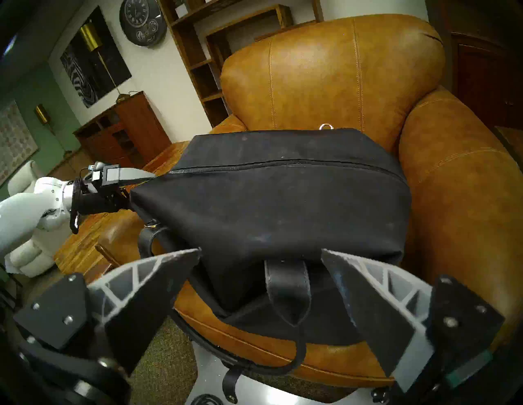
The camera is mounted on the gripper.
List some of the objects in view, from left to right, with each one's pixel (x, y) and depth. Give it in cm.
wooden table: [78, 253]; 80.6 cm
black framed artwork: [85, 70]; 222.3 cm
brown wooden cabinet: [129, 133]; 217.7 cm
black wall clock: [142, 22]; 152.7 cm
wooden shelf unit: [204, 72]; 162.6 cm
brown leather armchair: [379, 76]; 50.7 cm

